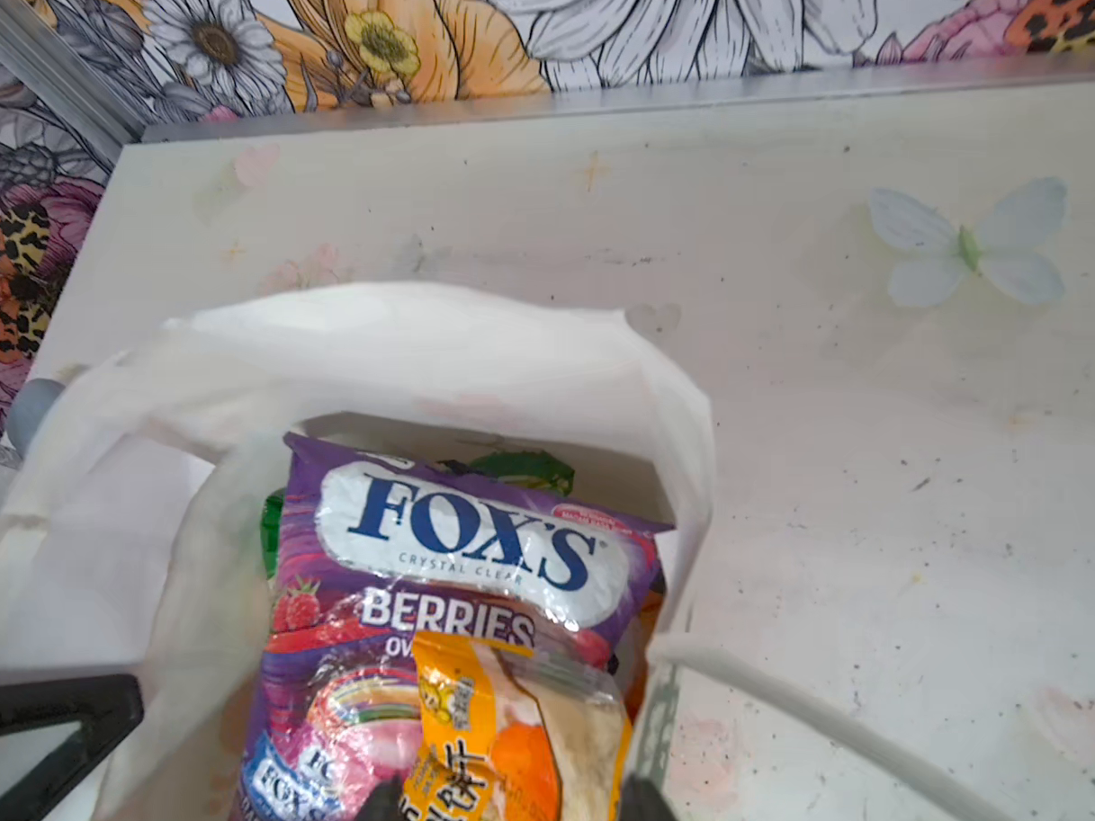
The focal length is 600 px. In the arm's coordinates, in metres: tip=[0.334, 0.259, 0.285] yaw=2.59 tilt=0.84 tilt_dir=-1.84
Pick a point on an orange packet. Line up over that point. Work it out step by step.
Orange packet: at (533, 732)
Where the gripper would land: (584, 765)
Offset right in the picture ≈ -0.013 m
Offset up in the picture ≈ 0.007 m
Picture right, in the arm's axes = (cos(yaw), sin(yaw)) = (cos(2.59), sin(2.59)) = (-0.852, 0.524)
Picture up, in the arm's axes = (-sin(yaw), cos(yaw)) = (-0.524, -0.852)
Move = offset right × picture right + offset up × picture up = -0.013 × (-0.852, 0.524) + 0.007 × (-0.524, -0.852) = (0.007, -0.013) m
New position = tip + move = (0.334, 0.259) + (0.007, -0.013) = (0.341, 0.246) m
Length of the move = √(0.007² + (-0.013)²) = 0.015 m
Already lined up (within 0.02 m)? 0.015 < 0.02, so yes
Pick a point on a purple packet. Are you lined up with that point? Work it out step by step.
Purple packet: at (456, 552)
Where the gripper would land: (584, 765)
Offset right in the picture ≈ -0.034 m
Offset up in the picture ≈ 0.053 m
Picture right, in the arm's axes = (cos(yaw), sin(yaw)) = (cos(2.59), sin(2.59)) = (-0.852, 0.524)
Picture up, in the arm's axes = (-sin(yaw), cos(yaw)) = (-0.524, -0.852)
Move = offset right × picture right + offset up × picture up = -0.034 × (-0.852, 0.524) + 0.053 × (-0.524, -0.852) = (0.001, -0.063) m
New position = tip + move = (0.334, 0.259) + (0.001, -0.063) = (0.335, 0.196) m
Length of the move = √(0.001² + (-0.063)²) = 0.063 m
Lined up (within 0.02 m)? 0.063 ≥ 0.02, so no
